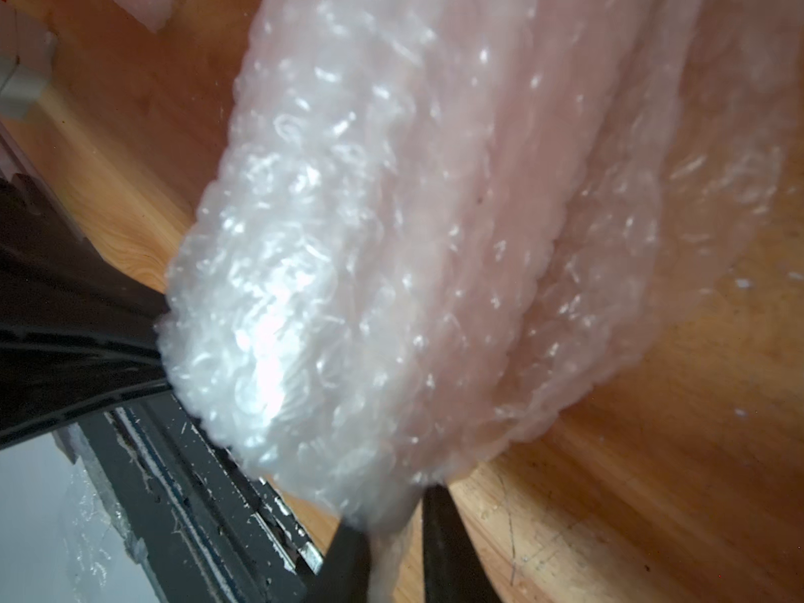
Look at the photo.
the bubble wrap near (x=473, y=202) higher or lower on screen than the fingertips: Higher
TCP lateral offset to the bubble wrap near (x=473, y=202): Right by 11 mm
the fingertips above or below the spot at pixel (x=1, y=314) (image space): Below
